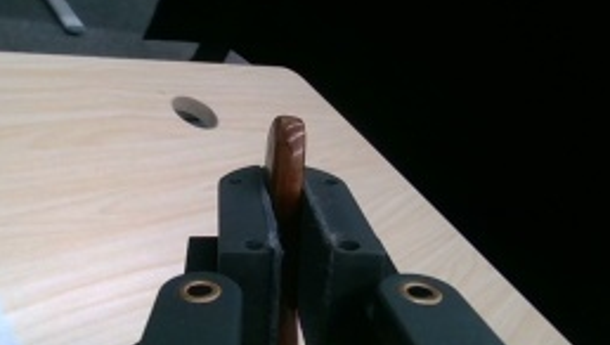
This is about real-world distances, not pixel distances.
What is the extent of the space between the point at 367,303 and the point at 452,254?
52.5 cm

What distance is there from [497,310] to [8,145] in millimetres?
472

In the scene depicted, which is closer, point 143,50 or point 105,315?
point 105,315

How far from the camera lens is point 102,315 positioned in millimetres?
278

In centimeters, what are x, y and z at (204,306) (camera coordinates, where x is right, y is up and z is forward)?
(-1.3, -1.7, 6.6)

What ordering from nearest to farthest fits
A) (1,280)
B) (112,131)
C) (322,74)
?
(1,280) < (112,131) < (322,74)

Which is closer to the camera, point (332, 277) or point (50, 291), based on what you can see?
point (332, 277)

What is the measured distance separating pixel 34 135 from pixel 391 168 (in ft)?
1.41

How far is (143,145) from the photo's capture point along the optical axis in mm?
413

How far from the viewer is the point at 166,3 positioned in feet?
5.32

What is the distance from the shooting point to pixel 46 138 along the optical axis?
354 mm

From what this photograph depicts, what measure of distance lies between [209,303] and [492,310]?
51.9 cm

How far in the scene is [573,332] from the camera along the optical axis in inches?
48.77

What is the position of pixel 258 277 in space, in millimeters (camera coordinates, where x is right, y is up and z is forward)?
(-7, -16, 79)

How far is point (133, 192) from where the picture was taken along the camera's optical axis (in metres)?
0.37

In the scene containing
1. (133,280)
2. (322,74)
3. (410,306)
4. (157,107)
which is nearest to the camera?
(410,306)

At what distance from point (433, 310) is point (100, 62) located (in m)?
0.47

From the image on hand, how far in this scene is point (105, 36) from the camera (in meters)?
1.88

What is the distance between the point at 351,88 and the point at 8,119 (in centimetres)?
128.3

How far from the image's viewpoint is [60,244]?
29.6 cm

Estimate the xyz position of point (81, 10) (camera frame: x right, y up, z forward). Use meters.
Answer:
(-0.881, 0.642, 1.926)

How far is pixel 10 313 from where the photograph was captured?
24.8cm

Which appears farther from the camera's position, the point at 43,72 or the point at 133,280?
the point at 43,72
